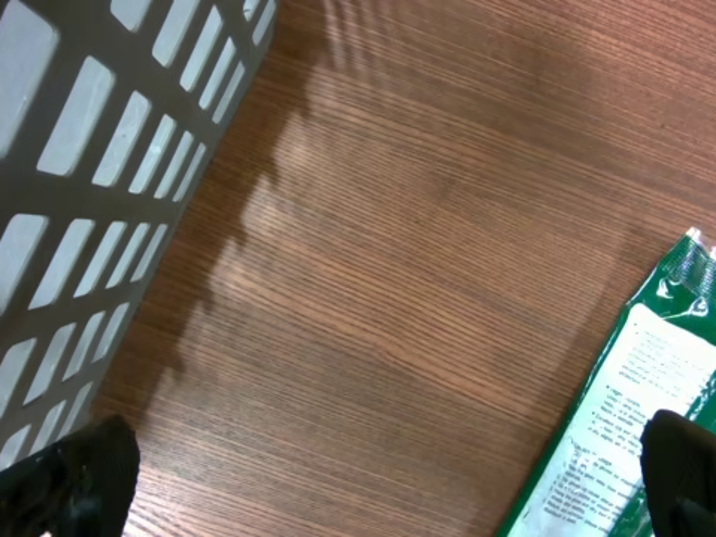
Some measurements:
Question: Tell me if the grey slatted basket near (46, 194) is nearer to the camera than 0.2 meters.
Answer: yep

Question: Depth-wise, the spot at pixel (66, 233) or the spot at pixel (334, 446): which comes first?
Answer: the spot at pixel (66, 233)

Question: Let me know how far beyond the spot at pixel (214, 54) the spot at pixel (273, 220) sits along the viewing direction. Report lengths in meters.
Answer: 0.086 meters

